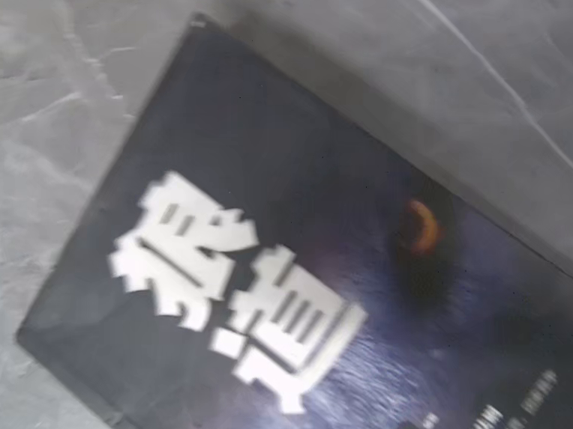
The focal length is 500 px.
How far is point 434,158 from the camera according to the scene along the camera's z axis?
0.208 meters

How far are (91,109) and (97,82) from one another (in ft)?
0.038

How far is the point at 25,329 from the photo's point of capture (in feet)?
0.636

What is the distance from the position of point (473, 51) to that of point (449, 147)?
37 mm

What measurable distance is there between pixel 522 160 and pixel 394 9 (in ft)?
0.248

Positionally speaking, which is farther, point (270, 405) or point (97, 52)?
point (97, 52)

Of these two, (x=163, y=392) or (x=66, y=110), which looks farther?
(x=66, y=110)

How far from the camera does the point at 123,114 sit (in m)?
0.220

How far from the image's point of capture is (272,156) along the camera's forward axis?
190 mm

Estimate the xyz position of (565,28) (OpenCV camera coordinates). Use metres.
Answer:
(0.106, -0.066, 0.211)

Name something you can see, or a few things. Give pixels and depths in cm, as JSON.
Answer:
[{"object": "black wolf-cover book", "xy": [356, 321], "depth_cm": 18.7}]

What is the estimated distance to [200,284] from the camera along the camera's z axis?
0.629 feet

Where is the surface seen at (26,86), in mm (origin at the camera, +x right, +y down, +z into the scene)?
(-119, -54, 225)

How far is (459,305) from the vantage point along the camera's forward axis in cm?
18.5

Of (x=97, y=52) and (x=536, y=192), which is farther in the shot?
(x=97, y=52)

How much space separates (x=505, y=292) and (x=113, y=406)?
5.95 inches

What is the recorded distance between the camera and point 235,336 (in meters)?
0.190

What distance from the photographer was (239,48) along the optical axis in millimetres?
191
